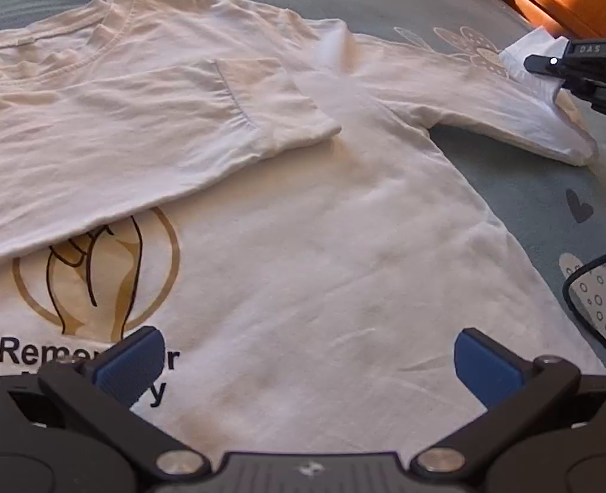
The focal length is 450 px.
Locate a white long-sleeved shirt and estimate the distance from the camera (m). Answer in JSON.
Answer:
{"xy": [292, 253], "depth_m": 0.212}

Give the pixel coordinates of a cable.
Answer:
(566,287)

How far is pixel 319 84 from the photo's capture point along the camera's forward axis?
0.30 m

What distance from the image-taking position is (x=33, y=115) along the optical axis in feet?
0.69

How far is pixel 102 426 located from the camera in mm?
68

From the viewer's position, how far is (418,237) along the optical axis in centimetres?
24.6

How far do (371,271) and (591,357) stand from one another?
6.42 inches

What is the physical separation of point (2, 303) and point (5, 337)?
1.5 cm

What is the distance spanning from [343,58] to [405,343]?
9.27 inches

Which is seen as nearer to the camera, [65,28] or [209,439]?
[209,439]

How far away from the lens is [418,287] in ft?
0.74

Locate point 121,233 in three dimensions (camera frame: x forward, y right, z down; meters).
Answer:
(0.190, -0.082, -0.005)

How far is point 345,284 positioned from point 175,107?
0.14 meters

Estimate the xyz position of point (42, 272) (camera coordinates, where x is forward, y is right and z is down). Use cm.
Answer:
(16.5, -11.0, 1.2)

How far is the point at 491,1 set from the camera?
0.67m

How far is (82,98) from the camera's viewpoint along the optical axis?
22.9 centimetres

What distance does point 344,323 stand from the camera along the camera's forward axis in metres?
0.20

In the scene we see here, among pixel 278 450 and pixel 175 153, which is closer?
pixel 278 450

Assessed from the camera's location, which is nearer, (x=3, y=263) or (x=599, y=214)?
(x=3, y=263)
